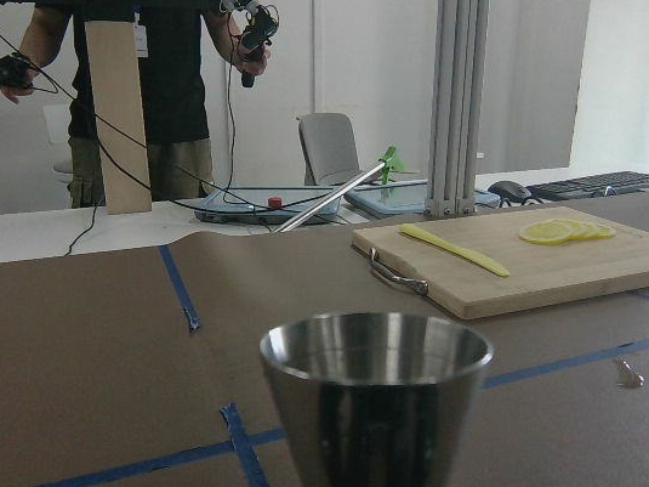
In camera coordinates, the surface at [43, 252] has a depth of 98cm.
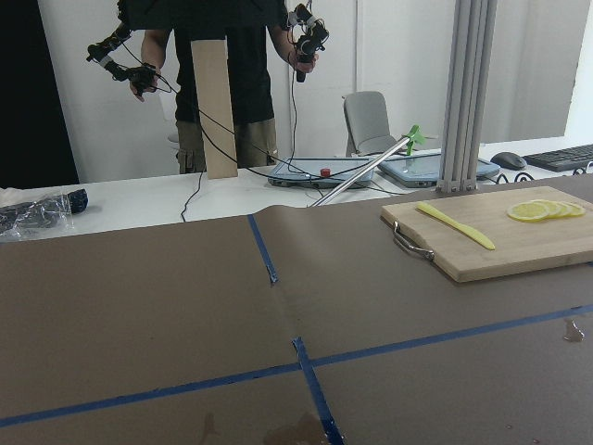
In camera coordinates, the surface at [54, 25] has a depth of 214cm.
